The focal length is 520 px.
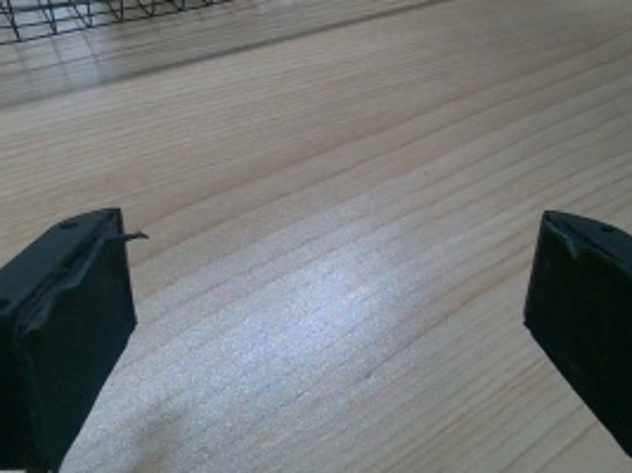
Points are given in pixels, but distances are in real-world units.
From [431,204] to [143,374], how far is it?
115 millimetres

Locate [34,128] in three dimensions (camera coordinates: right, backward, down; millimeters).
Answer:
(-99, -176, -38)

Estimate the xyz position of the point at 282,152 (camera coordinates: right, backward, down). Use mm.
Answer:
(-12, -191, -31)

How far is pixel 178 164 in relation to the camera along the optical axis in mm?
179

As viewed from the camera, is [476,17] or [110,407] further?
[476,17]

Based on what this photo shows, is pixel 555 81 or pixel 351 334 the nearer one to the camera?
pixel 351 334

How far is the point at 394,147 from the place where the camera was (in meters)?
0.202

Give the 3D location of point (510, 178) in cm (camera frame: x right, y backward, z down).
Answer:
(7.6, -20.4, -2.3)

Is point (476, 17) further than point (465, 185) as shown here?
Yes

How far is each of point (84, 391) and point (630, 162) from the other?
0.757 feet

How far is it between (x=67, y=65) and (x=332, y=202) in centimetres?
11.7

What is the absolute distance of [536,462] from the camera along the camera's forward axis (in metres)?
0.143

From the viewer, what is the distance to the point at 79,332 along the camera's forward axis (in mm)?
78

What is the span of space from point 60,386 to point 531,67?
249mm

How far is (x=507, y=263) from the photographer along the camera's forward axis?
0.592ft

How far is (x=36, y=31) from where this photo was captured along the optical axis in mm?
204

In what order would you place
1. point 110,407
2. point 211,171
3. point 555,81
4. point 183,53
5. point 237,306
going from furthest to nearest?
point 555,81
point 183,53
point 211,171
point 237,306
point 110,407

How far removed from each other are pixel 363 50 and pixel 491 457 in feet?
0.570

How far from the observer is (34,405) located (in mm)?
66

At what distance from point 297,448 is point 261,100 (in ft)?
0.432

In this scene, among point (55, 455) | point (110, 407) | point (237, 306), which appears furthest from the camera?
point (237, 306)

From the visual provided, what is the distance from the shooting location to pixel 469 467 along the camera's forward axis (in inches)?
5.46

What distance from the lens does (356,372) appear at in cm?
14.8
